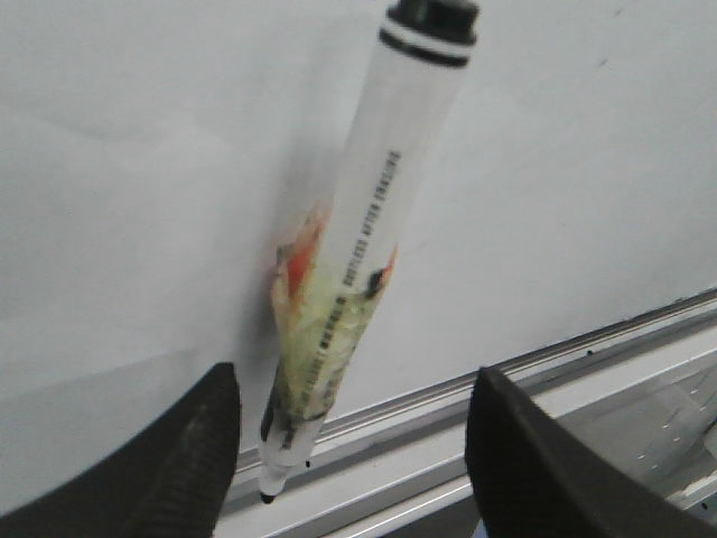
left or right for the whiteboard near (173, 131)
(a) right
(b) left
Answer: (b) left
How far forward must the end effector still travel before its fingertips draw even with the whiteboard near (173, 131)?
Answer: 0.5 cm.
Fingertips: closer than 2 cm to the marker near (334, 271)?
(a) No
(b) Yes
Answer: (a) No
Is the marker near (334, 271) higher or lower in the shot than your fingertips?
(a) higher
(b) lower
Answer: (a) higher
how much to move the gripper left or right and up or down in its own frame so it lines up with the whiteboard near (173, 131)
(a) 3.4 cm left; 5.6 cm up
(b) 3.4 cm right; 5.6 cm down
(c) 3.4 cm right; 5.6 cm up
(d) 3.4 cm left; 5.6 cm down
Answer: (a) 3.4 cm left; 5.6 cm up
